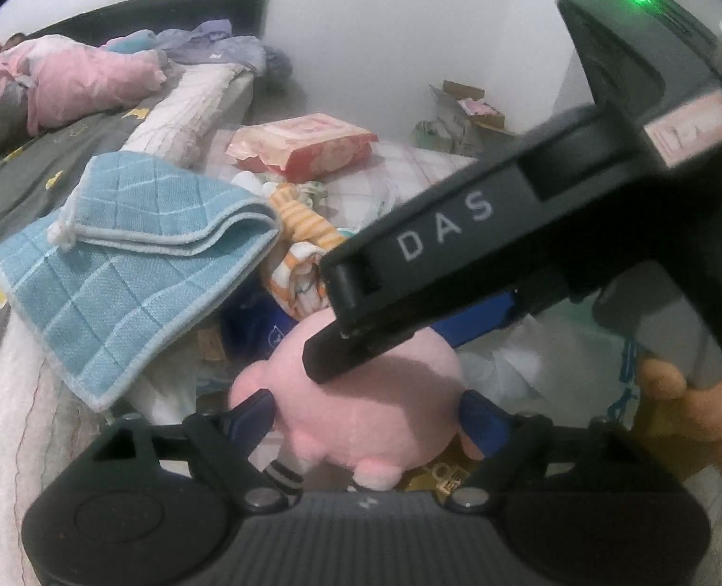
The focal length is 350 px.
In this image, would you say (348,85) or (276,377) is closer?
(276,377)

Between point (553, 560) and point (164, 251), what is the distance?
0.196 meters

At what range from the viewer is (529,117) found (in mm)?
1439

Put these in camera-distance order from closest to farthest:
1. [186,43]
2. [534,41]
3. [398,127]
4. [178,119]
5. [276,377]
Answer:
1. [276,377]
2. [178,119]
3. [186,43]
4. [534,41]
5. [398,127]

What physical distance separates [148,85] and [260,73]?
63.1 centimetres

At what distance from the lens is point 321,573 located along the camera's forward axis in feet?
0.128

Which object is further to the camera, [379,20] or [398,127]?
[398,127]

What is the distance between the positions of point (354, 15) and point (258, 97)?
0.656 meters

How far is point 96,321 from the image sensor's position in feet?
0.436

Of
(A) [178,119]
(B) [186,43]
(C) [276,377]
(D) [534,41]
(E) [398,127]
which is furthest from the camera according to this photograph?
(E) [398,127]

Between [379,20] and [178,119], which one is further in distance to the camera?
[379,20]

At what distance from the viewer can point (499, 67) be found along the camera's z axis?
156.3cm

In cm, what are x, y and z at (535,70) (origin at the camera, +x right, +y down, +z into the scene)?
(83.9, -111.0, 132.5)

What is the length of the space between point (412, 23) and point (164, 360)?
6.407ft

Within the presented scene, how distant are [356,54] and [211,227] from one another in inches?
70.89

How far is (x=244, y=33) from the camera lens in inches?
50.52

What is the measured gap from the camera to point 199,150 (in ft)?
1.326

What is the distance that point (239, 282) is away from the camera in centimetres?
17.4

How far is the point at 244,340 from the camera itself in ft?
0.636

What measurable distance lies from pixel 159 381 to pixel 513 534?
0.158 meters

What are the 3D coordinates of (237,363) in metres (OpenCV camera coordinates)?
(-0.071, 0.040, 0.192)

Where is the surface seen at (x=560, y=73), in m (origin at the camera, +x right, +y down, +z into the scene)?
(0.889, -1.019, 1.185)

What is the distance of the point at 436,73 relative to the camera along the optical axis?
163.9cm
